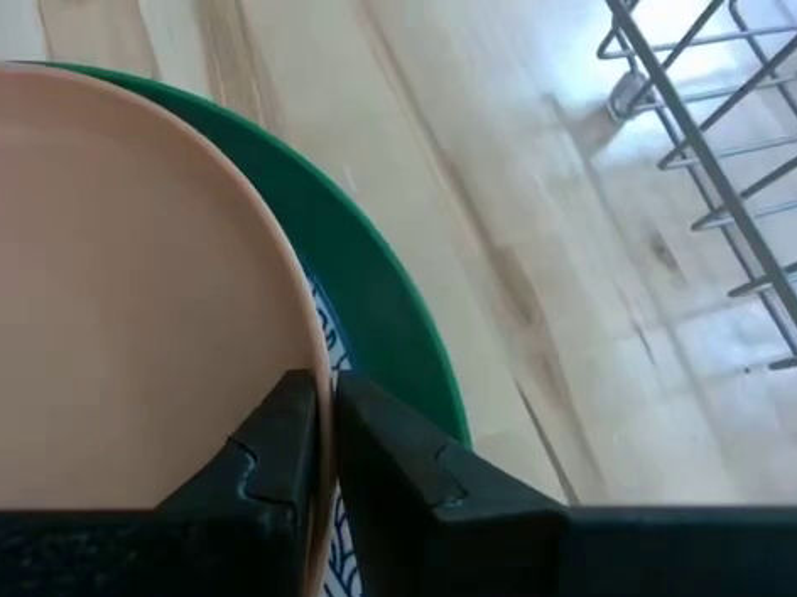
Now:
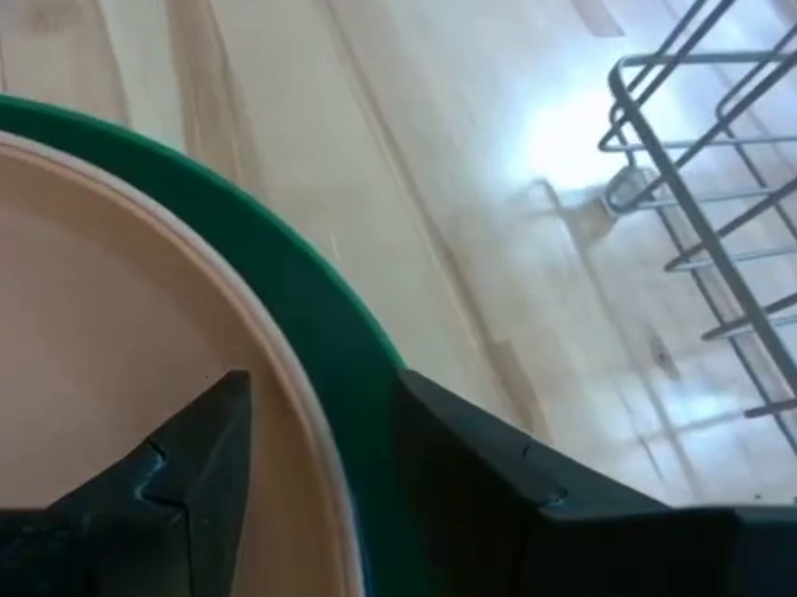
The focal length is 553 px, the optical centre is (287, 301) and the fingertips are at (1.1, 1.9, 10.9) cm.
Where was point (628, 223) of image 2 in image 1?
[633, 127]
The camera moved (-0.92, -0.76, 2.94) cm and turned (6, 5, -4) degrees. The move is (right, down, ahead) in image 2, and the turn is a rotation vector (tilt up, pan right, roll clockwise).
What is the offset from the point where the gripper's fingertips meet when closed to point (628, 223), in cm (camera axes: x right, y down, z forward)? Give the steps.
Same point in image 1: (633, 127)
Lens distortion: small
With the camera's turn undone = (633, 127) rotated by (-6, -5, 4) degrees = (570, 216)
Parallax in x = 570 - 628 = -58 px
Pixels from centre = 570 - 287 = 283 px
Depth = (focal length * move right - pixels from centre * move ahead) / parallax = (553 * (-0.92) - 283 * 2.94) / (-58) = (-508.76 - 832.02) / (-58) = -1340.78 / (-58) = 23.1 cm
Right of the camera ~ 14.4 cm
Down from the camera ~ -3.3 cm
Offset = (right, down, depth) - fingertips = (14.4, -3.3, 23.1) - (1.1, 1.9, 10.9) = (13.3, -5.2, 12.2) cm
Is that point where the fingertips would close? no
